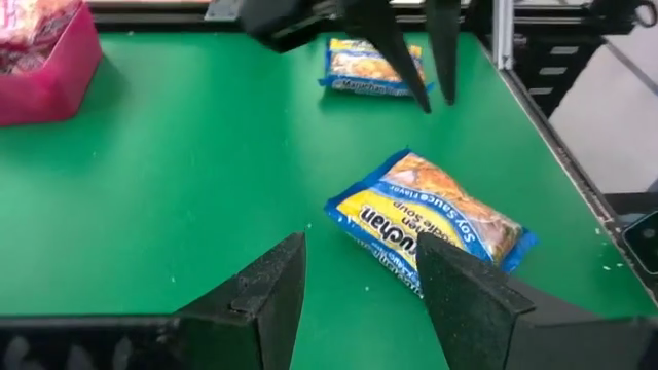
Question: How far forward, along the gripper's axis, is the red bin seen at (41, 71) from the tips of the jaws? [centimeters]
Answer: Around 26.7 centimeters.

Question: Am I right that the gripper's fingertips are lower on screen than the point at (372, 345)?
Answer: No.

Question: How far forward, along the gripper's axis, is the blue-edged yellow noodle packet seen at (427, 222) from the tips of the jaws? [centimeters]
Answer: Around 14.7 centimeters.

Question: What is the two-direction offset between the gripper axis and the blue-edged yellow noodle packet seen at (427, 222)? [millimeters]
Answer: Right 66 millimeters / down 62 millimeters.

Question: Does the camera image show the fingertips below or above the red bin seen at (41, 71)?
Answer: Below.

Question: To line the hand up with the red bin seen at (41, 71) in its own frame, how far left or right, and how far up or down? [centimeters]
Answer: Left 31.4 centimeters / up 5.3 centimeters.

